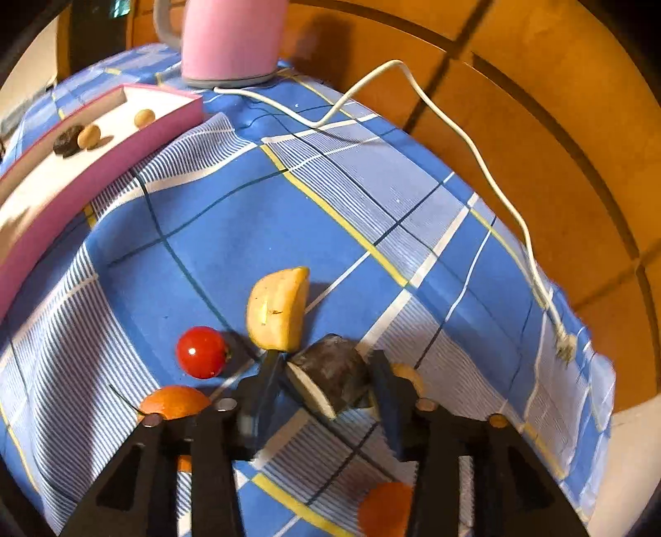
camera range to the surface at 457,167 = 28.7 centimetres.
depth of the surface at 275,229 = 16.2 centimetres.
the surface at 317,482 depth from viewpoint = 10.5 centimetres.
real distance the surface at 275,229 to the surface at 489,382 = 19.8 centimetres.
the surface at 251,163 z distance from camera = 17.6 centimetres.
